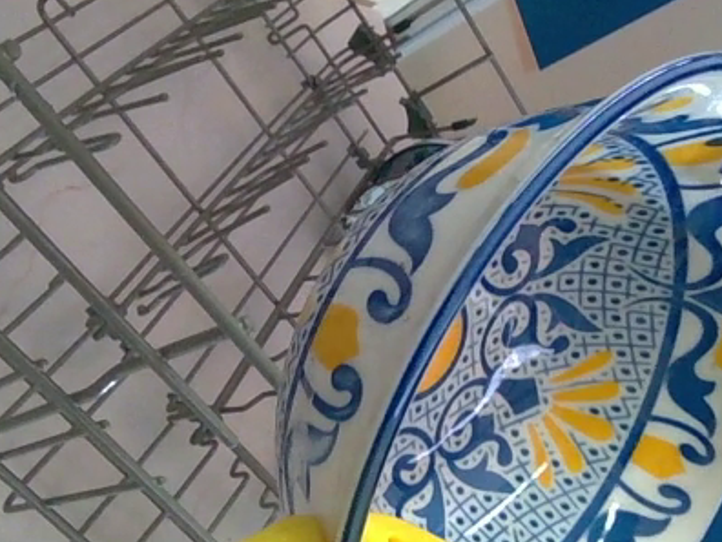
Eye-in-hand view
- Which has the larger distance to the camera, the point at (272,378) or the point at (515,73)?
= point at (515,73)
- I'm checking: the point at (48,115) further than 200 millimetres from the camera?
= no
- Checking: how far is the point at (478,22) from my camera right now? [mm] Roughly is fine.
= 836
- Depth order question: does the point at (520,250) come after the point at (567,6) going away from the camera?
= no
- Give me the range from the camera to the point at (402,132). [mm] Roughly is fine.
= 711
